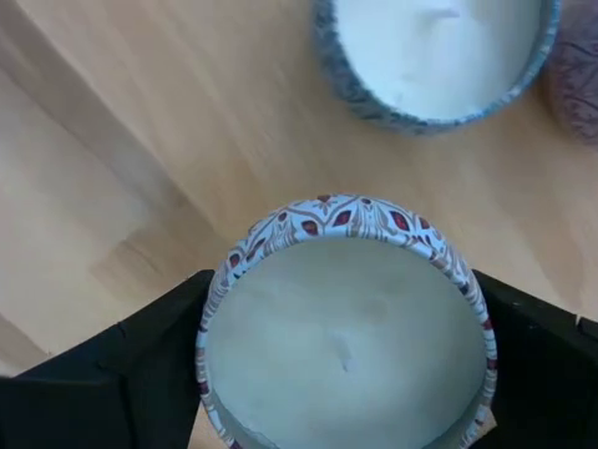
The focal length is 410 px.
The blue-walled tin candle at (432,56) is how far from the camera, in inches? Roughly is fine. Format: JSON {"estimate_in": 4}
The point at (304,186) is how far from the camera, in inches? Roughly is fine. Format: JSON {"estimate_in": 6}
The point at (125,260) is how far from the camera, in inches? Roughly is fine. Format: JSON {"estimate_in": 8}
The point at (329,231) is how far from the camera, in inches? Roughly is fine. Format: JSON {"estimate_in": 3}
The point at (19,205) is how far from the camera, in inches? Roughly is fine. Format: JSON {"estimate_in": 7}
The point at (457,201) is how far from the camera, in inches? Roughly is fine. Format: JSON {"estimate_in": 6}
